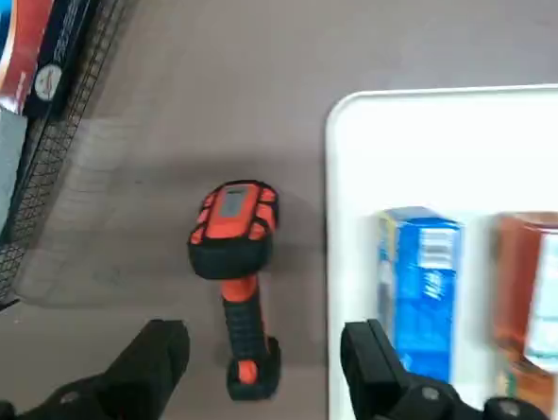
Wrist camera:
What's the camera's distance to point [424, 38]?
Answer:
0.320 m
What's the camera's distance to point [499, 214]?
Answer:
0.337 m
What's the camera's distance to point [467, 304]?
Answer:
0.356 m
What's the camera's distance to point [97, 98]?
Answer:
0.368 m
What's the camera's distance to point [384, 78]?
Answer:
0.330 m
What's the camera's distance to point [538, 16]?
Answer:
0.306 m
